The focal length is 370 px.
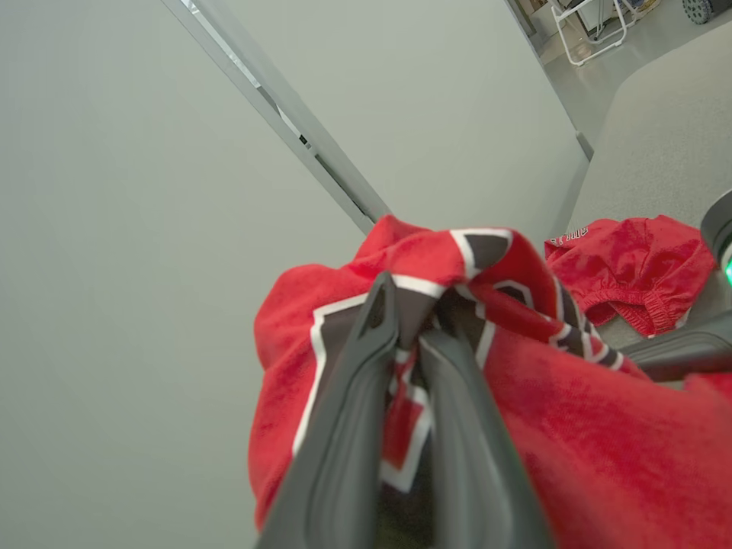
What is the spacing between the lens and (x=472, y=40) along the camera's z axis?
3.405ft

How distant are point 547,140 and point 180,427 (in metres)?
1.29

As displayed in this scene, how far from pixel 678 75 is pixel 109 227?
116.9 cm

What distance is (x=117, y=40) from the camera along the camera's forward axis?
0.53m

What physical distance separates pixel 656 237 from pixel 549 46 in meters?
3.91

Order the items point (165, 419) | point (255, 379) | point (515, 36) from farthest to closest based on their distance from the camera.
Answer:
point (515, 36), point (255, 379), point (165, 419)

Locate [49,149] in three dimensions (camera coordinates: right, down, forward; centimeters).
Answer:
(-38.5, -15.3, 46.8)

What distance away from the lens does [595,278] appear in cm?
46.9

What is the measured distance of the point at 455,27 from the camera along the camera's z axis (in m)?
1.00

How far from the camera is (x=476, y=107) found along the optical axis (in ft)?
3.27

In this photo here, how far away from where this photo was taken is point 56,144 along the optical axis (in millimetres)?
473

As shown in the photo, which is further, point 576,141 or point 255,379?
point 576,141

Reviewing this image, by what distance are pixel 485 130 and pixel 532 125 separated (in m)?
0.26

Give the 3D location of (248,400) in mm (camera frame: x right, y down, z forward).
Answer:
(-174, 188, 555)

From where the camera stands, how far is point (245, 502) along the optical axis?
524mm

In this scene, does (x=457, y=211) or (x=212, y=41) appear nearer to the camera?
(x=212, y=41)

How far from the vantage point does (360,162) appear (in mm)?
755

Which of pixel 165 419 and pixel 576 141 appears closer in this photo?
pixel 165 419

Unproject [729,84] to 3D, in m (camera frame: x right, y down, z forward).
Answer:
(0.686, -0.364, 0.621)

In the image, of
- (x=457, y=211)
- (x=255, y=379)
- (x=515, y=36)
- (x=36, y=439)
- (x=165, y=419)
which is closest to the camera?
(x=36, y=439)

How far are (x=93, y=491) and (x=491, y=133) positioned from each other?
111.0cm

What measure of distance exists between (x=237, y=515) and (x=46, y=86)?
61.5cm

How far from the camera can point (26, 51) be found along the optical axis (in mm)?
463
